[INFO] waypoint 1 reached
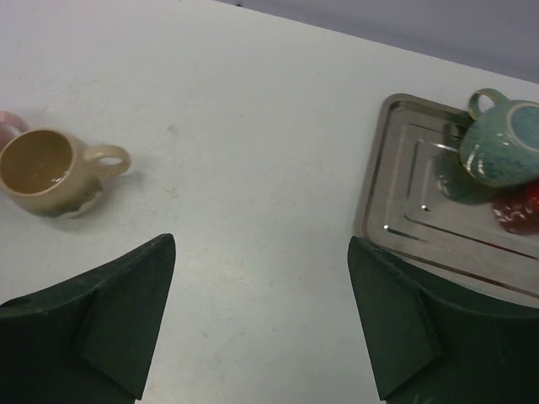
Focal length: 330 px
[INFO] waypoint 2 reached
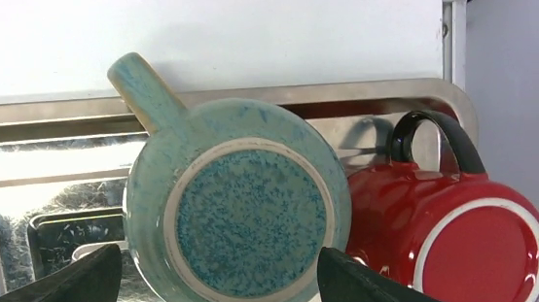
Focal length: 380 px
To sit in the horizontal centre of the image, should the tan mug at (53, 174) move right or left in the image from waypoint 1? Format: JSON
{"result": "right"}
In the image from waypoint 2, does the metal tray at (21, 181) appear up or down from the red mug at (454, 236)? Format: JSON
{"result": "up"}
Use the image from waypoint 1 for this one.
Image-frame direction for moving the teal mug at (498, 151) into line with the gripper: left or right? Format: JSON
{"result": "left"}
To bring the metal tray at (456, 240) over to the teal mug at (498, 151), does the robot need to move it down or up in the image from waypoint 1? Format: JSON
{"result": "up"}
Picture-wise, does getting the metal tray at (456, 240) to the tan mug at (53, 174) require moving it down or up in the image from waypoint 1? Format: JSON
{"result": "up"}
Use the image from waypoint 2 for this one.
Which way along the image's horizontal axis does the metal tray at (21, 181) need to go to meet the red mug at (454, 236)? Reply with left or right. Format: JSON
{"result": "right"}
